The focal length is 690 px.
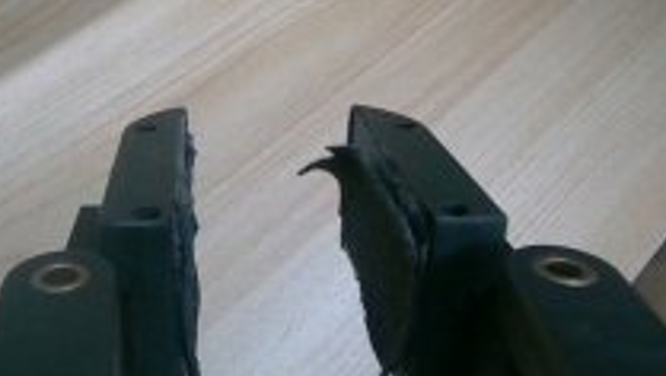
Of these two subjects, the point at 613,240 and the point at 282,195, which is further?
the point at 613,240

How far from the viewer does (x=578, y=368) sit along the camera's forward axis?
6.5 centimetres

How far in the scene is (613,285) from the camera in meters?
0.08

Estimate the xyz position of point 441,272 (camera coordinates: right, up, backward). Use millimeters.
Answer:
(12, -10, -83)

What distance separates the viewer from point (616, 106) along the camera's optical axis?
0.26 m

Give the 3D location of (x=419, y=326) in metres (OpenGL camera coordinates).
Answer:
(0.010, -0.017, -0.086)

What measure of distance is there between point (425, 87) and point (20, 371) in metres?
0.19

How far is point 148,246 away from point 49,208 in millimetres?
102

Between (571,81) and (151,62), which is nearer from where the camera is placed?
(151,62)

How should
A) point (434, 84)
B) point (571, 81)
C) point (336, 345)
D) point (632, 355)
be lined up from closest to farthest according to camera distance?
point (632, 355)
point (336, 345)
point (434, 84)
point (571, 81)

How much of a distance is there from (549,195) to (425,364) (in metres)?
0.16

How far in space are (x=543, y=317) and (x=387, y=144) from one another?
3.6 centimetres

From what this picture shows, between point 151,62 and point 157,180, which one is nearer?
point 157,180

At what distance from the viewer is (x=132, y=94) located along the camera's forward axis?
0.18m

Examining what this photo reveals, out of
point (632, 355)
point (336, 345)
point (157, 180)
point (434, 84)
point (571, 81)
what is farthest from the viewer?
point (571, 81)

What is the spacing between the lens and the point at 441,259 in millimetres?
83

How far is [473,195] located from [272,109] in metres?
0.12

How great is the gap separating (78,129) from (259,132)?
0.169ft

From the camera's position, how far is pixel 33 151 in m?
0.17

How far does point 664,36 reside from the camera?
0.28 m

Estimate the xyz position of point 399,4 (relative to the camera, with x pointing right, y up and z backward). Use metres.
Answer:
(0.021, 0.060, -0.232)

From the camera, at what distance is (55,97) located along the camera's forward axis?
174mm

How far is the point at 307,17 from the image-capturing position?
0.21m
